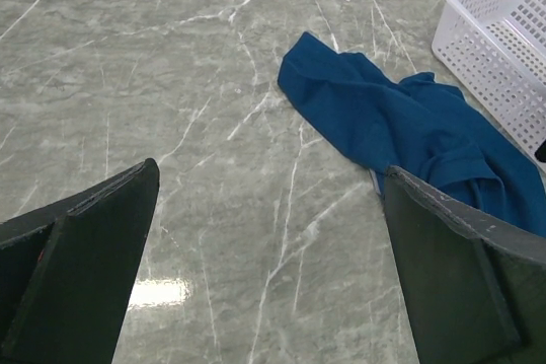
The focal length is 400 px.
(1) The blue cloth at (415, 124) is the destination. Which way should the polished stone be pushed: left or right?
Options: right | left
Solution: right
(2) On the screen, to get to the polished stone, which vertical direction does the blue cloth at (415, 124) need to take?
Options: down | up
Solution: up
